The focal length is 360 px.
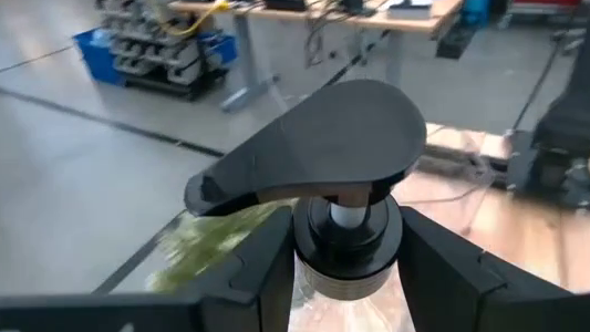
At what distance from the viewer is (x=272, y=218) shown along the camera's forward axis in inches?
3.78

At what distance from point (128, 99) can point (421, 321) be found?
3.452 m

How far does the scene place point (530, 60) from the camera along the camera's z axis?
312.7cm

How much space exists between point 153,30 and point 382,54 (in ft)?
6.741

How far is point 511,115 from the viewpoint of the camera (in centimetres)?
243.2

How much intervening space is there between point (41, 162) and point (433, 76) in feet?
9.951

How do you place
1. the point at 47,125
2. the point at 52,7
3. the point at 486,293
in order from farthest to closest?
the point at 52,7
the point at 47,125
the point at 486,293

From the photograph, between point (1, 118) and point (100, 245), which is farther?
point (1, 118)

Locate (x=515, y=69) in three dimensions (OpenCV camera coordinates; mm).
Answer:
(1934, -851, 3012)

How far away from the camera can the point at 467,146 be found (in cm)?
68.8

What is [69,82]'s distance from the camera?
3.554 m

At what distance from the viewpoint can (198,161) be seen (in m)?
2.332

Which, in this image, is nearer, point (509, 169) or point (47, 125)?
point (509, 169)

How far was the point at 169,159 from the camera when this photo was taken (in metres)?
2.370

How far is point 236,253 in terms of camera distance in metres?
0.075

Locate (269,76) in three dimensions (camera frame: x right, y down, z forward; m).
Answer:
(-0.225, -0.803, 3.240)

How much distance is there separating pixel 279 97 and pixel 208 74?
690mm

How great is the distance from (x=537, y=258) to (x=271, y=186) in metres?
0.590

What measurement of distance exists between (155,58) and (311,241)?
318.4cm

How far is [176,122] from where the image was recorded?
2766 millimetres

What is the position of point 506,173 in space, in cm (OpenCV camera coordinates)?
(39.0, 1.3, 63.7)

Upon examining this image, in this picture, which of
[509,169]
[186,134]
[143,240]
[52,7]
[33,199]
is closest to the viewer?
[509,169]

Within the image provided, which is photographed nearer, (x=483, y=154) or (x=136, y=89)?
(x=483, y=154)
